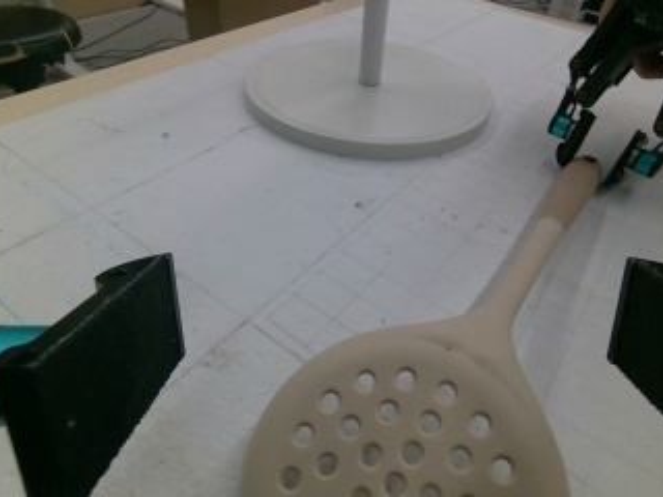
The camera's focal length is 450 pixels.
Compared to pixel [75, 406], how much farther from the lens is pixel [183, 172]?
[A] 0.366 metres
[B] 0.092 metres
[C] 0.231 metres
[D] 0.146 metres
[C] 0.231 metres
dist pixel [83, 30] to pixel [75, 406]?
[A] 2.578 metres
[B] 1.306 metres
[A] 2.578 metres
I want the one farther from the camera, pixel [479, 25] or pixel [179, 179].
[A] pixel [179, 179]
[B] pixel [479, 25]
[B] pixel [479, 25]
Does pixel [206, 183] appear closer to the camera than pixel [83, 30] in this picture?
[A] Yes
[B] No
[A] Yes
